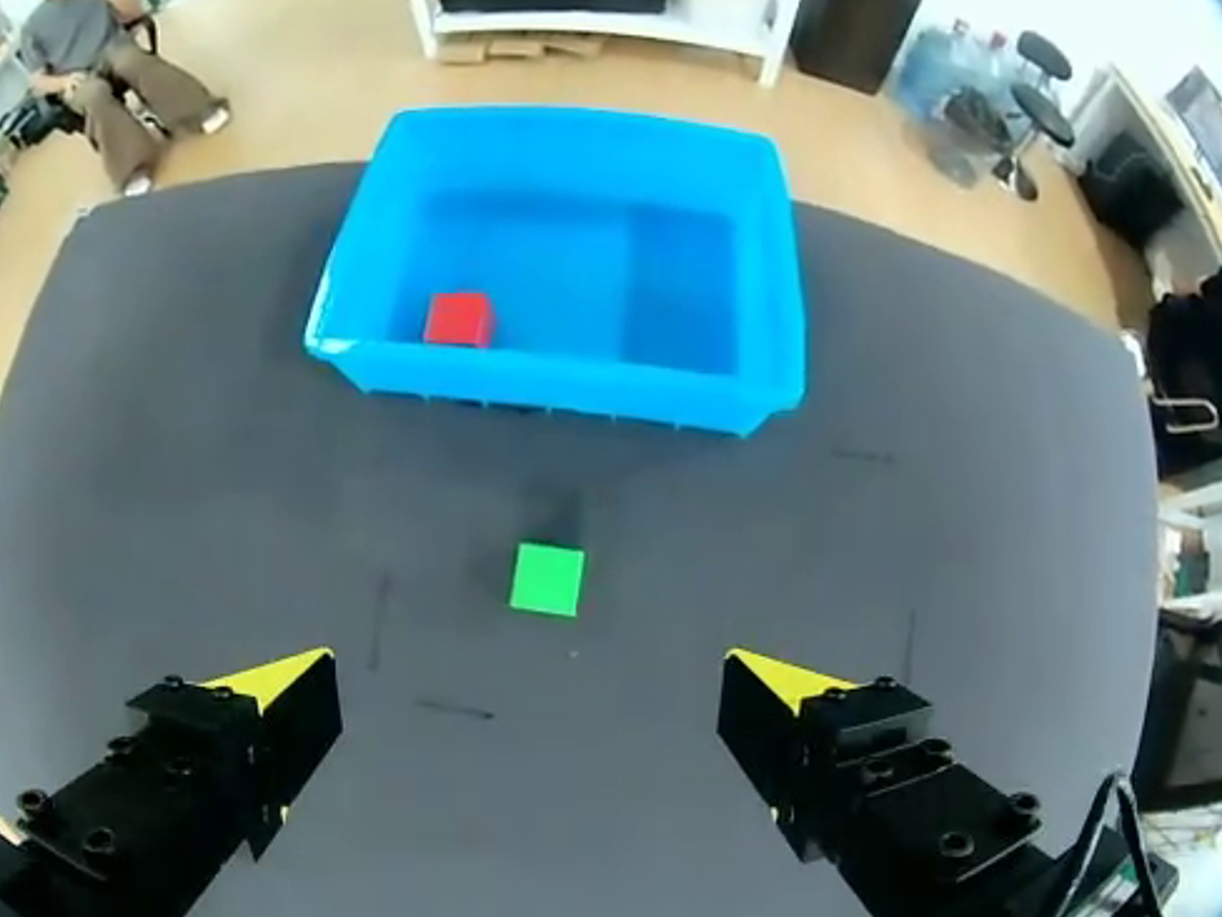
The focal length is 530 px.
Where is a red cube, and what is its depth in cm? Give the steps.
Pixel: (462, 321)
Endpoints: (428, 315), (493, 320)
Apparent span = sqrt((493 - 428)^2 + (320 - 315)^2) = 65 px
Real span ≈ 3.4 cm
Distance = focal length * real span / apparent span = 530 * 3.4 / 65 = 27.7 cm
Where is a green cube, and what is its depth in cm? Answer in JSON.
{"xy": [547, 580], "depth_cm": 23.8}
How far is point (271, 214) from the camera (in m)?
0.331
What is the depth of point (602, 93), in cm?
125.2
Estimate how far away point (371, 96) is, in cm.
132.3
